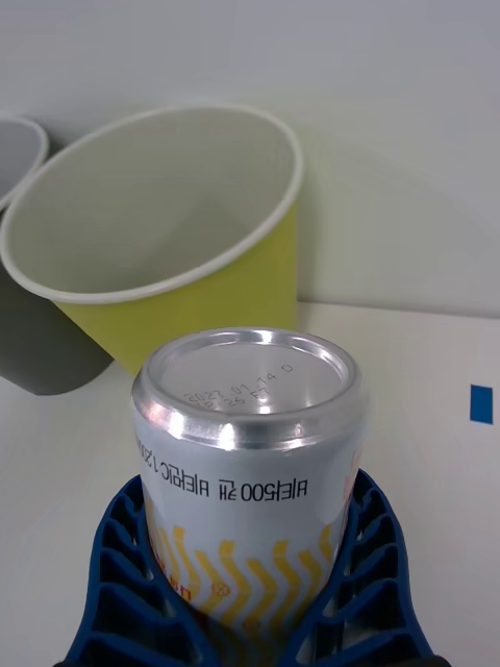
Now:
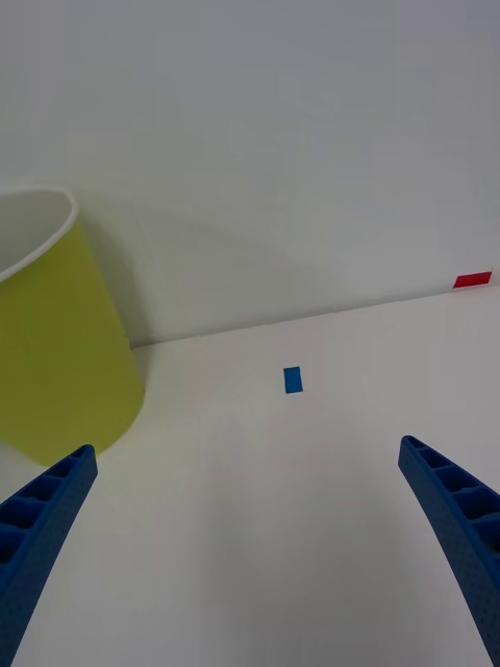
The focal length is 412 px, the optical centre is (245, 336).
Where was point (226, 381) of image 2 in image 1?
[395, 381]
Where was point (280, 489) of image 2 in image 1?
[448, 545]
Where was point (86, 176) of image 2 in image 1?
[304, 101]
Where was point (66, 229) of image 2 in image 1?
[289, 201]
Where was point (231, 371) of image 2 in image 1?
[403, 368]
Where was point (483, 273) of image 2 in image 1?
out of view
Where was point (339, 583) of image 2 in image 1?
out of view
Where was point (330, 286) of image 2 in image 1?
out of view
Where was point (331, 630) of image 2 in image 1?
out of view
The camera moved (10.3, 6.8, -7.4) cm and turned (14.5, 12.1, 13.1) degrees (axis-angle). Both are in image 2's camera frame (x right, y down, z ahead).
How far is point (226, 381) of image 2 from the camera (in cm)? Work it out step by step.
Match in image 1: (395, 381)
Lens distortion: small
Corrected for the turn = (395, 381) rotated by (-14.5, -12.1, -13.1) degrees = (326, 459)
Parallax in x = 326 − 226 = 100 px
Pixels from centre = 326 − 245 = 81 px
Depth = (focal length × move right − pixels from centre × move ahead) / parallax = (412 × 10.3 − 81 × (-7.4)) / 100 = (4243.6 − (-599.4)) / 100 = 4843 / 100 = 48.4 cm
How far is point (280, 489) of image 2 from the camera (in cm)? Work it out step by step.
Match in image 1: (448, 545)
Lens distortion: small
Corrected for the turn = (448, 545) rotated by (-14.5, -12.1, -13.1) degrees = (427, 619)
Parallax in x = 427 − 280 = 147 px
Pixels from centre = 427 − 245 = 182 px
Depth = (focal length × move right − pixels from centre × move ahead) / parallax = (412 × 10.3 − 182 × (-7.4)) / 147 = (4243.6 − (-1346.8)) / 147 = 5590.4 / 147 = 38.0 cm
